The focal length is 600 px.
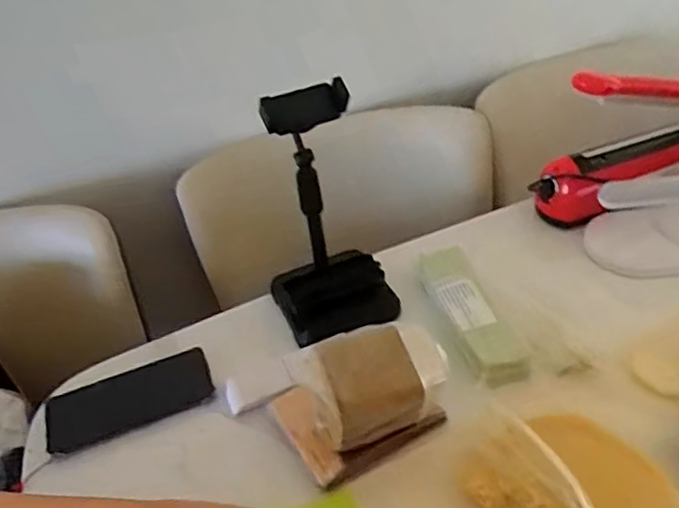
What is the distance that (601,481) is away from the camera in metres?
0.48

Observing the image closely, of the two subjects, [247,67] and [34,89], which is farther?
[34,89]

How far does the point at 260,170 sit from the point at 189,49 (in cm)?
20.2

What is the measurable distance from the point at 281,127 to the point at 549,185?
367 mm

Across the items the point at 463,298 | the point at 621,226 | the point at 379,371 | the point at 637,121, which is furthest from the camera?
the point at 637,121

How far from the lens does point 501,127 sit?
1.00 meters

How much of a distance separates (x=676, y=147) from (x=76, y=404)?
0.77m

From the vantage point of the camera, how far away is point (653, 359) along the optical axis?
1.798 feet

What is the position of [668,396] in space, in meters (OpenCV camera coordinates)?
(0.304, 0.132, 0.541)

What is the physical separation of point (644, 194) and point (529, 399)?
0.943 feet

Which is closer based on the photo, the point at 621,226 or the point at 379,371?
the point at 379,371

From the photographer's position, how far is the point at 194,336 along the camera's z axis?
0.67m

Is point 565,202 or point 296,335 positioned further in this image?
point 565,202

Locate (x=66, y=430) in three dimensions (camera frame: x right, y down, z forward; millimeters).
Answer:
(-276, 179, 615)

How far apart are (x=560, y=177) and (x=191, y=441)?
1.706 feet

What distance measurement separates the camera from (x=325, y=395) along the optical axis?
1.551 feet

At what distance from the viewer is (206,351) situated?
2.106ft

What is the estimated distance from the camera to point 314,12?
0.64 metres

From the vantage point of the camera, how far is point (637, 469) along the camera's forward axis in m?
0.47

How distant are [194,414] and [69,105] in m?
0.69

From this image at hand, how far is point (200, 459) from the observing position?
0.57 meters

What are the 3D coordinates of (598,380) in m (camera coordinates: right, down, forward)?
(0.245, 0.119, 0.556)

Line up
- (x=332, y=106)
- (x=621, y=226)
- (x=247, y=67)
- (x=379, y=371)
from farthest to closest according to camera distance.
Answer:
(x=247, y=67) > (x=621, y=226) > (x=332, y=106) > (x=379, y=371)
